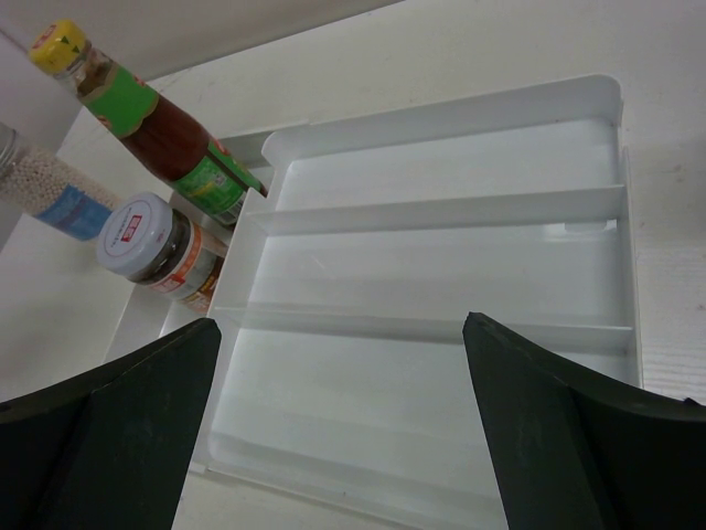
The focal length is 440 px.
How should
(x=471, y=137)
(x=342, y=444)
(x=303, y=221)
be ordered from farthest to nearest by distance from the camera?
(x=303, y=221) → (x=471, y=137) → (x=342, y=444)

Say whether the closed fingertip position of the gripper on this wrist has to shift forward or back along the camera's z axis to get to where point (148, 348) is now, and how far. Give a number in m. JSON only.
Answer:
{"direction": "back", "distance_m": 0.038}

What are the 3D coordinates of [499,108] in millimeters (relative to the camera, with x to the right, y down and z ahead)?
(101, -112, 301)

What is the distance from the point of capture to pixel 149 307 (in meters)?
0.368

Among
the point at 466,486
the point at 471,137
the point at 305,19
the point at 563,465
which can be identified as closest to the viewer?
the point at 563,465

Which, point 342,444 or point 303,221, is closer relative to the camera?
point 342,444

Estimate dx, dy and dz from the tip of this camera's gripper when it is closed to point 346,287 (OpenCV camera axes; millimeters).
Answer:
(-1, -6, 166)

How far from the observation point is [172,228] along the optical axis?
0.979 feet

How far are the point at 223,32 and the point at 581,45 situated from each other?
1.465 ft

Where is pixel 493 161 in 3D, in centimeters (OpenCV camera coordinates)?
(9.9, -7.6, 30.7)

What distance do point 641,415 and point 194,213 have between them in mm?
407

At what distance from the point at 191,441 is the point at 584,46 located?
1.194 feet

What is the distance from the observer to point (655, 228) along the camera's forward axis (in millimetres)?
245

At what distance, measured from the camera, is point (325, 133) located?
1.177 feet

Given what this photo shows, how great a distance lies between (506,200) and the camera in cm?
27.5

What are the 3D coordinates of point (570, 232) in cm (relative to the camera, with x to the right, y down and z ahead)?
(13.1, -2.2, 26.2)

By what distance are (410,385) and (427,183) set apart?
14.8 centimetres

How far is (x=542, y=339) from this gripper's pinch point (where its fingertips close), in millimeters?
145

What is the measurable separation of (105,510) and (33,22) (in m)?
0.783

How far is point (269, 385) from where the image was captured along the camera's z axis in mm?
307

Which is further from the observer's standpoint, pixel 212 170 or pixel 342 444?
pixel 212 170

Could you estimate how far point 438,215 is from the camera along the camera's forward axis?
0.303 metres

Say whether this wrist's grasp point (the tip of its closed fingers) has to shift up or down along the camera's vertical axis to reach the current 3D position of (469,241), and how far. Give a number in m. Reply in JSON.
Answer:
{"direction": "up", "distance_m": 0.038}

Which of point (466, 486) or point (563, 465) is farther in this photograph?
point (466, 486)

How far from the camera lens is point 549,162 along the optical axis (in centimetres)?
28.8

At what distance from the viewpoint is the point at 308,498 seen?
0.865 ft

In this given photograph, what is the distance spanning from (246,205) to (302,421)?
171 mm
